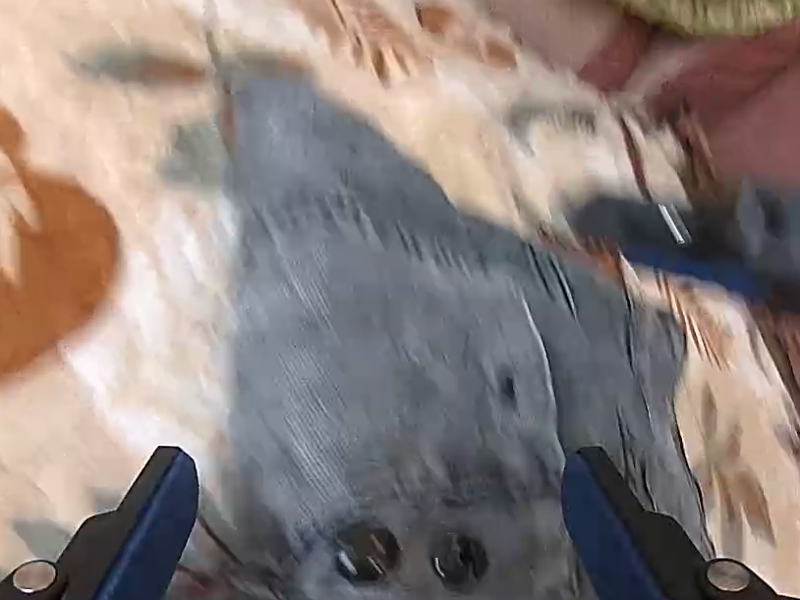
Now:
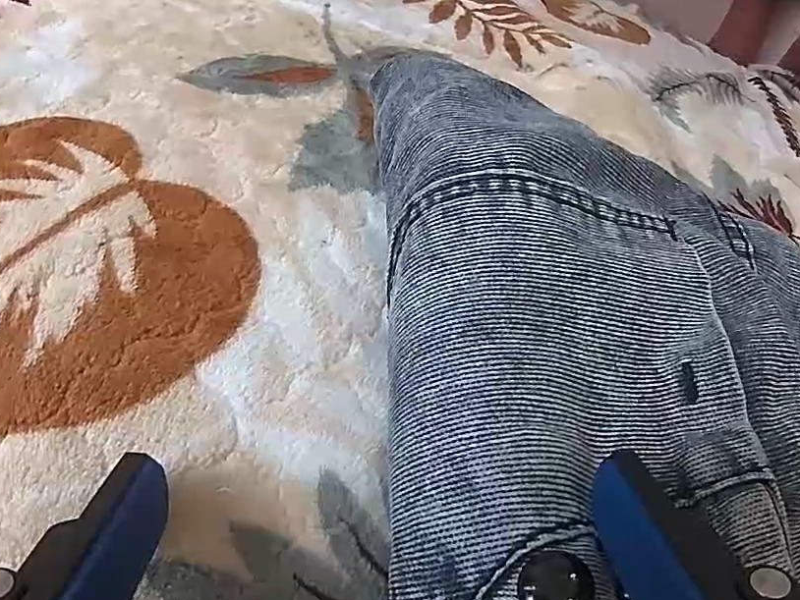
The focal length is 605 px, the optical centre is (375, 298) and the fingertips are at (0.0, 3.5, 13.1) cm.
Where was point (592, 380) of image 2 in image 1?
[407, 387]
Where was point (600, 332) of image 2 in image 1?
[417, 347]
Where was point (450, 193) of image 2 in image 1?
[293, 211]
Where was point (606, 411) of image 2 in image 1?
[427, 415]
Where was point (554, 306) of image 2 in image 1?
[377, 322]
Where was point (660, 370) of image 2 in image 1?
[482, 383]
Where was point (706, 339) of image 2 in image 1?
[525, 358]
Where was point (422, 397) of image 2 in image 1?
[260, 389]
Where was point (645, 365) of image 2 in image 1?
[465, 378]
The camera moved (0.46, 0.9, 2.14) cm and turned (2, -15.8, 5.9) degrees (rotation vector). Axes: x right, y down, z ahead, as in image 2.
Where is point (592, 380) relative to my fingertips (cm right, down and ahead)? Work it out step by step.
Match in image 1: (407, 387)
Lens distortion: too large to triangulate
Depth by eye ≈ 12.3 cm
Right of the camera ≈ 4.6 cm
Down from the camera ≈ 1.7 cm
From the fingertips = (right, down, depth) − fingertips = (4.6, 1.7, 12.3) − (0.0, 3.5, 13.1) = (4.6, -1.8, -0.8) cm
Between the fingers? no
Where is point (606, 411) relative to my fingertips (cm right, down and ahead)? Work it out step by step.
Match in image 1: (427, 415)
Lens distortion: too large to triangulate
Depth by eye ≈ 11.9 cm
Right of the camera ≈ 4.9 cm
Down from the camera ≈ 2.4 cm
From the fingertips = (right, down, depth) − fingertips = (4.9, 2.4, 11.9) − (0.0, 3.5, 13.1) = (4.9, -1.1, -1.2) cm
Between the fingers? maybe
